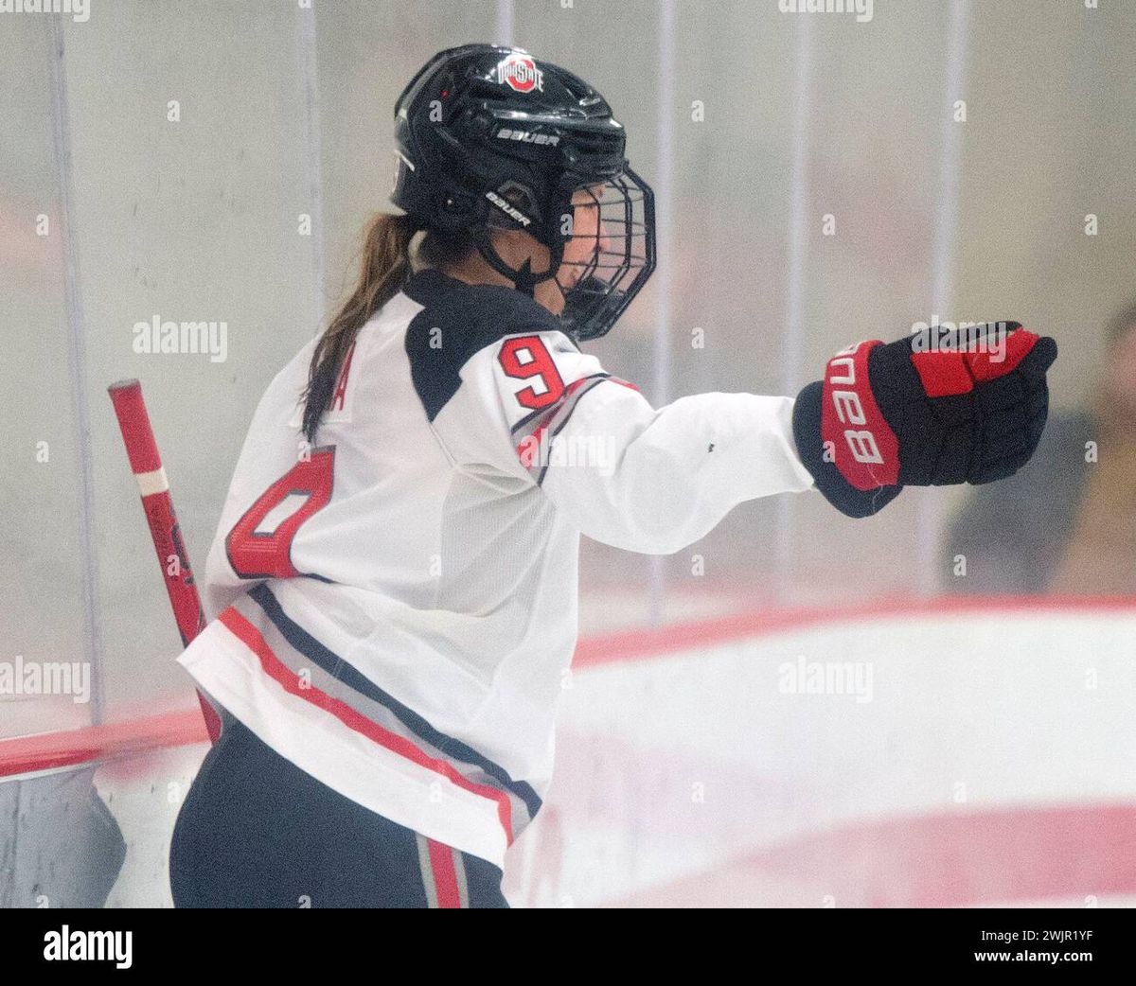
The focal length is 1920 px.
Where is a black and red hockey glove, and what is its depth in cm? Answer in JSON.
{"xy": [922, 413], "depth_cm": 160.4}
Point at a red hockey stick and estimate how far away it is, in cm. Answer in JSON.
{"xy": [161, 520], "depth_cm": 222.9}
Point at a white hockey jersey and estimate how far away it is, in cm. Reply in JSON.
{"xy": [451, 551], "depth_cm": 181.0}
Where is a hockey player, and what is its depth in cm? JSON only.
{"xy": [490, 501], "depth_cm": 181.1}
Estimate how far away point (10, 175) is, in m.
2.439
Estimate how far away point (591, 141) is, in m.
1.921
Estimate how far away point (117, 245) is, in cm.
253.3
